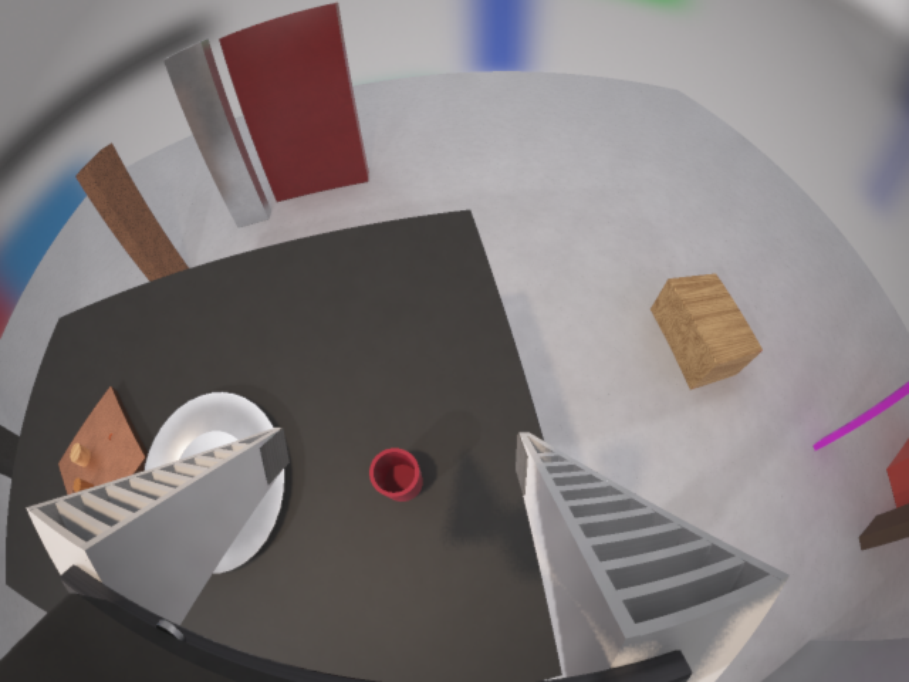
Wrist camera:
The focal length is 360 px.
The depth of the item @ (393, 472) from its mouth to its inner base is 1.7 inches.
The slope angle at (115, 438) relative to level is 1°.
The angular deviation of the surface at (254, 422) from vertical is 77°.
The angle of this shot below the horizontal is 57°.
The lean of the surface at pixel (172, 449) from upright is 73°.
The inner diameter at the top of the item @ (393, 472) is 1.5 inches.
